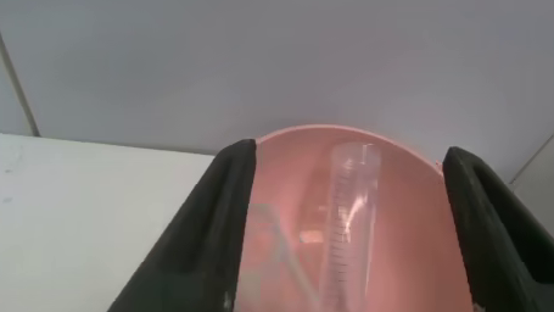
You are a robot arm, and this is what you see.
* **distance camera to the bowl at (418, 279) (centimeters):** 22.2
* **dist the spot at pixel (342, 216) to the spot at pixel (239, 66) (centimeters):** 11.5
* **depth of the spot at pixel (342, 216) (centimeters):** 24.1
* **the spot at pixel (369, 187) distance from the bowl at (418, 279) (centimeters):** 6.2
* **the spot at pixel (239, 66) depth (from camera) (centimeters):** 25.7
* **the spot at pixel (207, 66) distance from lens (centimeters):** 25.6
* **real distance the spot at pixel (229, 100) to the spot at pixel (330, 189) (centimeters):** 9.2
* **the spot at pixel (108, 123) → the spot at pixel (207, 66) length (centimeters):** 8.5
